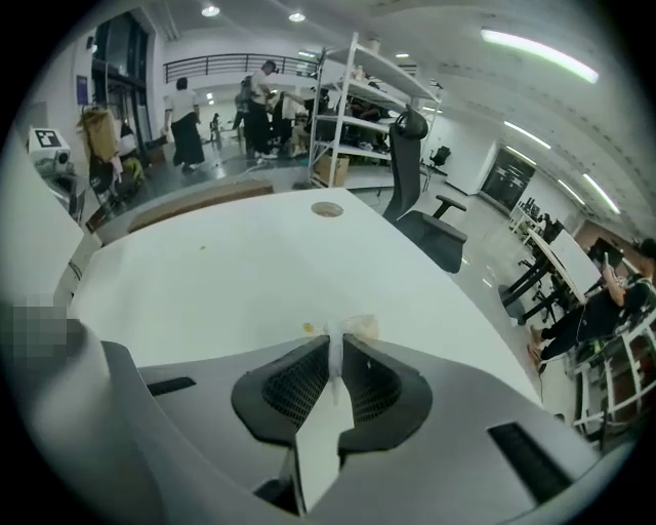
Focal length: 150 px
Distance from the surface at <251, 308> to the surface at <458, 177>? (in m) 6.837
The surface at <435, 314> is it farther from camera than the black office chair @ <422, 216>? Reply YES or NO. NO
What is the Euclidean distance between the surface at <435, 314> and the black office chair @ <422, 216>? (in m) 0.666
